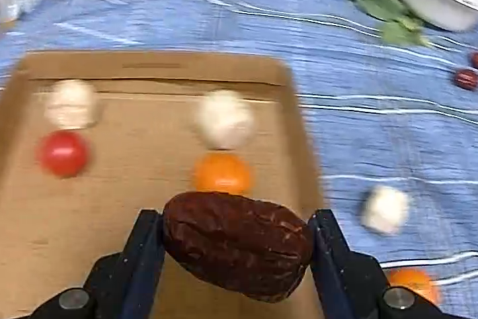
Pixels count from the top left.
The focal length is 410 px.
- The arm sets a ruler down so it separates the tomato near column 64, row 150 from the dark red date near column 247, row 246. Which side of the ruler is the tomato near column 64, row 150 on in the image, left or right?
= left
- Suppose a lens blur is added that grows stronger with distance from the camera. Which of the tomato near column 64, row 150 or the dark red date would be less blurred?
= the dark red date
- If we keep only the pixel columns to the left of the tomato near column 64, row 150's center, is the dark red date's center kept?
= no
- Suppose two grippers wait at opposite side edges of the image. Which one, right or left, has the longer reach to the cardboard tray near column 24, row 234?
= right
